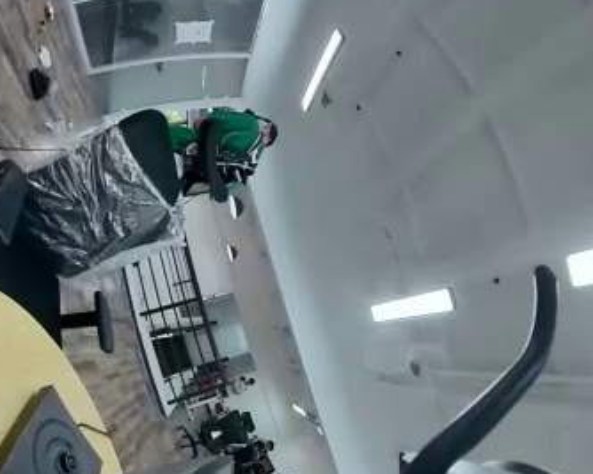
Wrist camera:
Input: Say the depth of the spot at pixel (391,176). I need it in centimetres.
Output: Around 393 centimeters
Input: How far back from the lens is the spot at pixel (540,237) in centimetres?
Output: Around 204 centimeters
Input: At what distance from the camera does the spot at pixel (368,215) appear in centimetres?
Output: Around 438 centimeters
